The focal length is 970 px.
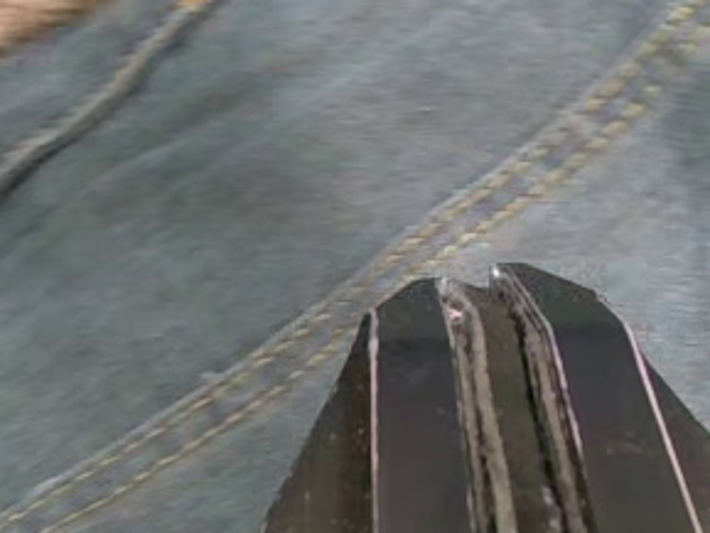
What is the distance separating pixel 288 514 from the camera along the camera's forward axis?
2.61 inches

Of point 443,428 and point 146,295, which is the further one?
point 146,295

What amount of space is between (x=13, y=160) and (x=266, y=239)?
6.2 centimetres

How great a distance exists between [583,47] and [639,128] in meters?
0.021

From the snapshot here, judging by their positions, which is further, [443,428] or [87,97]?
[87,97]

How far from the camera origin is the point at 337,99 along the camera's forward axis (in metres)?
0.197

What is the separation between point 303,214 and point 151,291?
1.30 inches

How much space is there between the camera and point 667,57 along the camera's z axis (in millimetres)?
175

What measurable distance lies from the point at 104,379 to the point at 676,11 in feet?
0.417

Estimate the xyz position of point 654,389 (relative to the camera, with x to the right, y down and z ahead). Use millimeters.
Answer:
(22, 9, 69)

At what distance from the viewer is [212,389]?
17.9cm

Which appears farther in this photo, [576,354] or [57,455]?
[57,455]

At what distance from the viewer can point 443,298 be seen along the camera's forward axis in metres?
0.083

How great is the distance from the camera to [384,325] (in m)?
0.079

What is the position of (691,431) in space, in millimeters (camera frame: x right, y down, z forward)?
(23, 11, 67)

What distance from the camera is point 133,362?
0.186 meters

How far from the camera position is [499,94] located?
18.6 cm

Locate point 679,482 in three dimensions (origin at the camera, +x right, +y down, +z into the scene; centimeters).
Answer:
(2.2, 1.4, 6.4)

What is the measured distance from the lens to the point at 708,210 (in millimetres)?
163

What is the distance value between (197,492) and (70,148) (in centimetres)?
8.1

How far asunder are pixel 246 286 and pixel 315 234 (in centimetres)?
1.6
